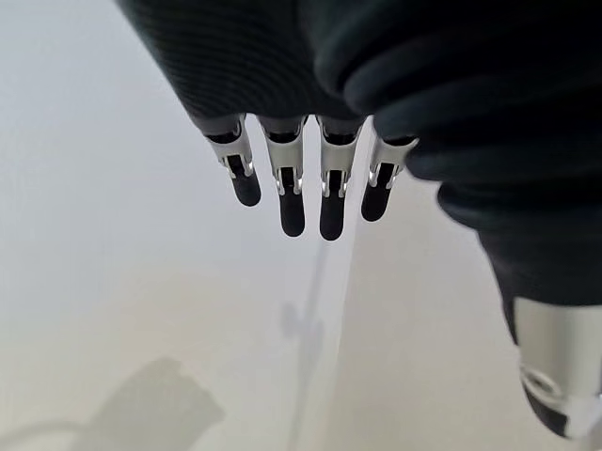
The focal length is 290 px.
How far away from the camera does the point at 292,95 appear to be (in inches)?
2.96

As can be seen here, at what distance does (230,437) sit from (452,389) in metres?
0.35

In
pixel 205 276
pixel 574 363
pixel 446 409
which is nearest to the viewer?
pixel 574 363

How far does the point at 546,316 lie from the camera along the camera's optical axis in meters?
0.07

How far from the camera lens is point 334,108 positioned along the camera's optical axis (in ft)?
0.26

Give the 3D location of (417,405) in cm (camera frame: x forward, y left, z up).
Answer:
(47.2, -17.5, -26.1)

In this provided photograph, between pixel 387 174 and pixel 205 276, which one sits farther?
pixel 205 276

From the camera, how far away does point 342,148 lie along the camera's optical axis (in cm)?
12.9

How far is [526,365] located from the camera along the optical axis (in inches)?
3.05

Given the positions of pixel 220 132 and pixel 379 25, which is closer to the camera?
pixel 379 25

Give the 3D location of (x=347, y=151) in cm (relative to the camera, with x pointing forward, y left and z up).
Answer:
(13.3, -1.8, 4.1)

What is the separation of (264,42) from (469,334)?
55.2 centimetres

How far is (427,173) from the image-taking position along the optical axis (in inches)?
2.49

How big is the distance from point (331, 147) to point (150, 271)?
24.6 cm

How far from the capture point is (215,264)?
0.35 metres

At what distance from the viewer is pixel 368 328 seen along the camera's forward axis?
1.696 feet

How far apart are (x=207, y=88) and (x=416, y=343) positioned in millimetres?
523

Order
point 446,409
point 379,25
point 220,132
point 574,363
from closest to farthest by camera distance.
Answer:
point 379,25 → point 574,363 → point 220,132 → point 446,409

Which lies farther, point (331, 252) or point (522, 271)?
point (331, 252)

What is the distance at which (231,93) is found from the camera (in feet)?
0.25

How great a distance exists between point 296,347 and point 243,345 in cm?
10.5

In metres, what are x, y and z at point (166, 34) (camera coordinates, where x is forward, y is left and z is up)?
(0.061, 0.029, 0.043)
